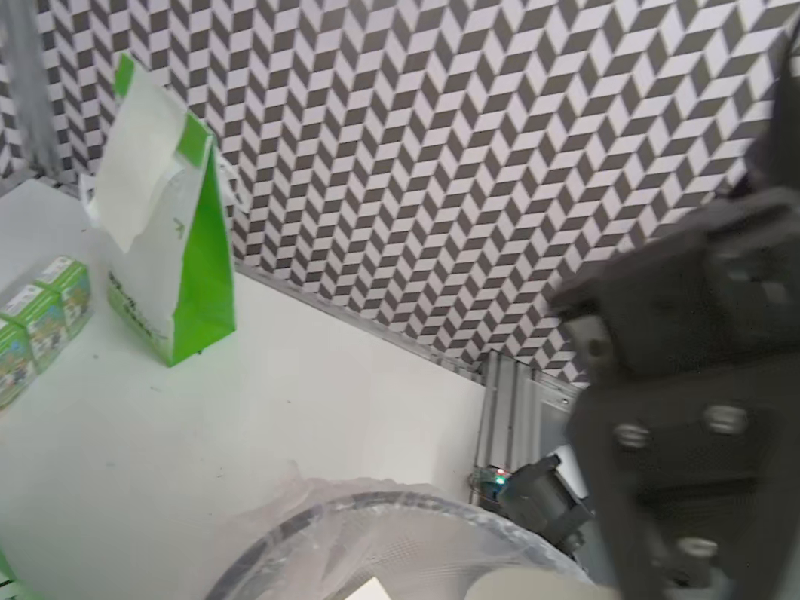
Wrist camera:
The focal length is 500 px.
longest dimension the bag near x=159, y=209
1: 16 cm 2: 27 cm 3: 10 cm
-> 2
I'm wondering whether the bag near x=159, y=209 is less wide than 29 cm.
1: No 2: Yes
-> 2
